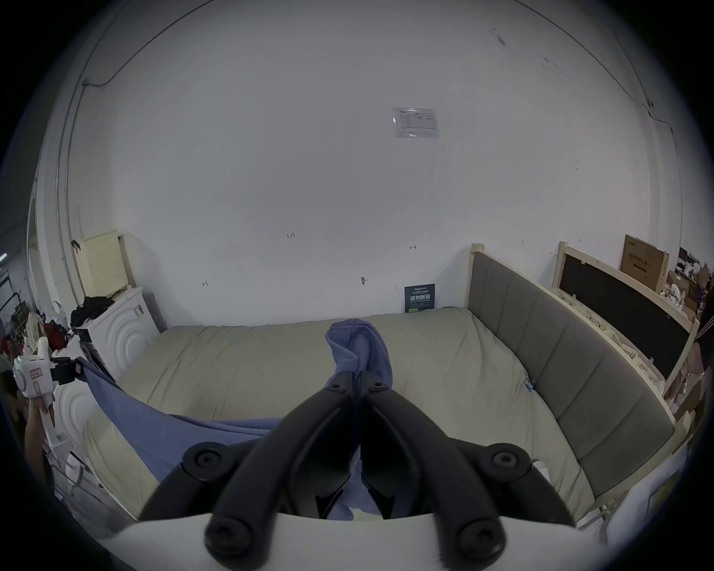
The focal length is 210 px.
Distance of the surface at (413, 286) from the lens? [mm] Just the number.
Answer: 1131
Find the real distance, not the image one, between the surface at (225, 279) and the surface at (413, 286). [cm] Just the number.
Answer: 109.3
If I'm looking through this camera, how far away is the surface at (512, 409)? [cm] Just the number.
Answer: 45.8
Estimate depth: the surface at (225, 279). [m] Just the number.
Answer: 1.100
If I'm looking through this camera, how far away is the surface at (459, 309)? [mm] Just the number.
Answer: 1042
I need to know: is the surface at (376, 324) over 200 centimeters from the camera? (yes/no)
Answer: No.
